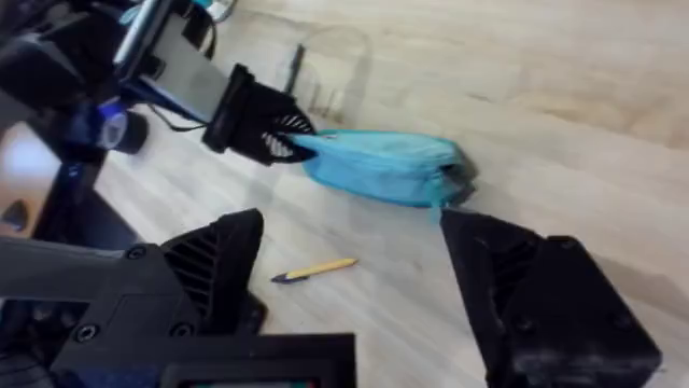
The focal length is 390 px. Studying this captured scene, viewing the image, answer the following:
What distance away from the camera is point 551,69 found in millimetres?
422

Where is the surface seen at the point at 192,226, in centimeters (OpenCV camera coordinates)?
(-28.3, 7.0, 71.0)

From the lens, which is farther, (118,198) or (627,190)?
(118,198)

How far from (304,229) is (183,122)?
39.6 centimetres

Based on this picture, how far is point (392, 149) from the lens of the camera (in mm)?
422

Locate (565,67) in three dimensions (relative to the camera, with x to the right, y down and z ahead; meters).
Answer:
(0.228, -0.127, 0.415)

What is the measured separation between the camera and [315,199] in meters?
0.56

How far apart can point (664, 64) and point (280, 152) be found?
1.309ft

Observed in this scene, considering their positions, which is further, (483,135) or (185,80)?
(483,135)

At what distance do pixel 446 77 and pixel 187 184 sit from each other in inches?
20.16

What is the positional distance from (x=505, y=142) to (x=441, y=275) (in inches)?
6.42

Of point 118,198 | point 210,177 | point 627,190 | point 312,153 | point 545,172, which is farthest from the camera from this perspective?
point 118,198

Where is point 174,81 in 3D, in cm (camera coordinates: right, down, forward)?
(-17.0, -10.5, 38.5)

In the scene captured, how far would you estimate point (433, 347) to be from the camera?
43.4 cm

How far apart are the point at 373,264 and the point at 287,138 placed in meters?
0.19

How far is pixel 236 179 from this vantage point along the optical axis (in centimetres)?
67.0

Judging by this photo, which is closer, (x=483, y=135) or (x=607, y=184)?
(x=607, y=184)

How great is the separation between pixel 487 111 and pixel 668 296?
24.3 cm

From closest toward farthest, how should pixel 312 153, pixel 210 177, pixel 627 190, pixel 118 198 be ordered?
pixel 627 190 < pixel 312 153 < pixel 210 177 < pixel 118 198

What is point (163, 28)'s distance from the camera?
35.8cm

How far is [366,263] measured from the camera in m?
0.50

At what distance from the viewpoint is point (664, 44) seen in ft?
1.21

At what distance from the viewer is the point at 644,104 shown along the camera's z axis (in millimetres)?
370
